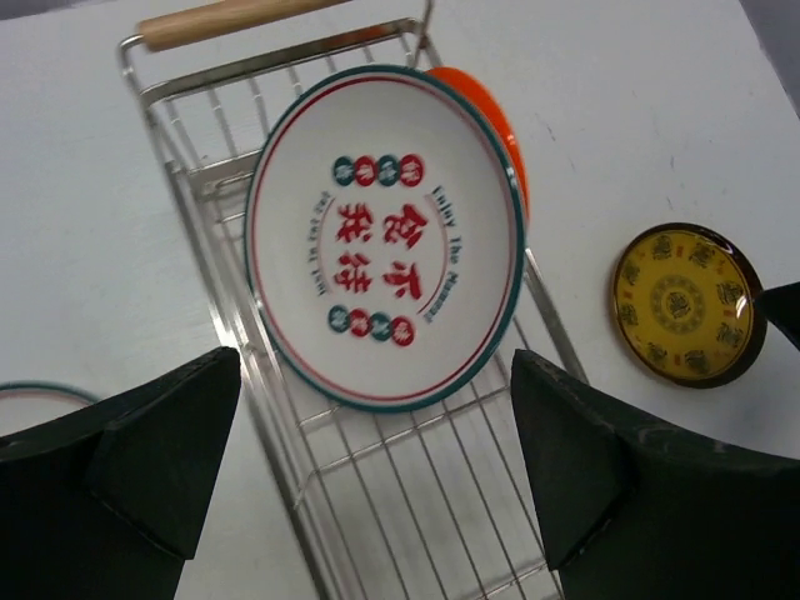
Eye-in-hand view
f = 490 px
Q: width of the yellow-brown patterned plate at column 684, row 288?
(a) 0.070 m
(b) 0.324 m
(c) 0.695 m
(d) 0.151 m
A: d
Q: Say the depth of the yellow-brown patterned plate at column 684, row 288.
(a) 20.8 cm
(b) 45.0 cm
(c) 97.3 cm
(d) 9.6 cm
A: b
